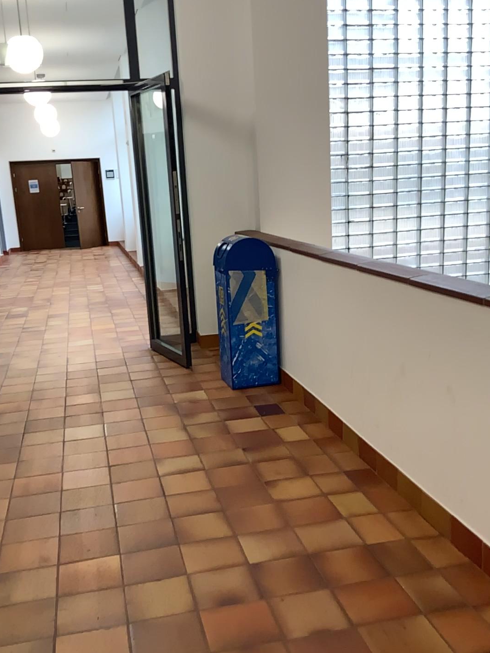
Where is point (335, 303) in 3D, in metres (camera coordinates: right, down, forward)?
(0.52, -0.13, 4.20)

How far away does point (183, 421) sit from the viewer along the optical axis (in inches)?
179

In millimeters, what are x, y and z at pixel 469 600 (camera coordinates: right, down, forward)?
(789, 962, 2536)

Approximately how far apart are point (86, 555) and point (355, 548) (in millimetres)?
1104

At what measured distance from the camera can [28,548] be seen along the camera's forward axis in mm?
3070

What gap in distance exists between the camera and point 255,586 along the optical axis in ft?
8.84

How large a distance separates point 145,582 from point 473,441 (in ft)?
4.48

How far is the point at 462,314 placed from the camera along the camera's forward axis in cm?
280

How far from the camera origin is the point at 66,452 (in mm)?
4145

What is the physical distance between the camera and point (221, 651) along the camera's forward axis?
2330 millimetres

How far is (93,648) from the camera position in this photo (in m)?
2.38

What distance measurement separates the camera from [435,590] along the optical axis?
2.61m

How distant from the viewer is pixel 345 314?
405 cm

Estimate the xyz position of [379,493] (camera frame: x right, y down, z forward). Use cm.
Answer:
(64, 79, 344)

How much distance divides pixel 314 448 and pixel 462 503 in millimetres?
1250

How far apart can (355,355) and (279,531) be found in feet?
3.91
